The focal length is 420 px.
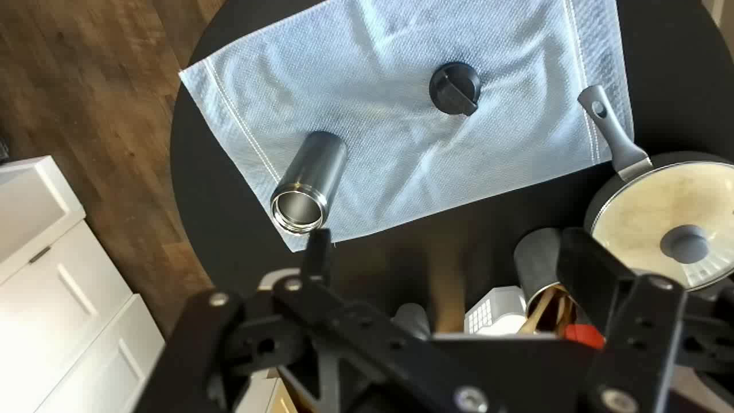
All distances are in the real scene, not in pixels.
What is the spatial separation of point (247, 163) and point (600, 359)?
0.774 metres

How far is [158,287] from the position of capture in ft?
6.838

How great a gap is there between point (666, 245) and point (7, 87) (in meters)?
2.116

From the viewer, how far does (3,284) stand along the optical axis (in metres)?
1.508

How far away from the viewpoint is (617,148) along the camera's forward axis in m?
0.623

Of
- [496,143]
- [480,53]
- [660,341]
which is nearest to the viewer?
[660,341]

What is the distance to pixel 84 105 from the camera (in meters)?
1.590

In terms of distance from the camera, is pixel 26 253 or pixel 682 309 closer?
pixel 682 309

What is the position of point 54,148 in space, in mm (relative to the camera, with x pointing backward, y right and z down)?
(-1704, -1271, -238)

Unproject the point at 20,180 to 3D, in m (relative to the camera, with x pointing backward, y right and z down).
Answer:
(-1.610, -1.329, -0.104)

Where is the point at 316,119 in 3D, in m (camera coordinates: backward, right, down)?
(-0.730, -0.091, -0.154)

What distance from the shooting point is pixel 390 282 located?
921mm

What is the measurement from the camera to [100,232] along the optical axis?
1.919m

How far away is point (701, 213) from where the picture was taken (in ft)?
2.221

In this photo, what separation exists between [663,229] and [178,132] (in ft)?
2.834

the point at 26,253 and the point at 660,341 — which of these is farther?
the point at 26,253

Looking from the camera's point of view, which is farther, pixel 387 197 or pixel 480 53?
pixel 387 197

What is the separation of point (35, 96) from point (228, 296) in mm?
1967

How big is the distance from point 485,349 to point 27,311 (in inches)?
79.37

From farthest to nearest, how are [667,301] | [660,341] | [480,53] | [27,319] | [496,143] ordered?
[27,319], [496,143], [480,53], [667,301], [660,341]

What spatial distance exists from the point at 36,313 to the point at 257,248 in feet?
4.247

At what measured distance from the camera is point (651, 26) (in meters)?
0.600

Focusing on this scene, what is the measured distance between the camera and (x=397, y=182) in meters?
0.781
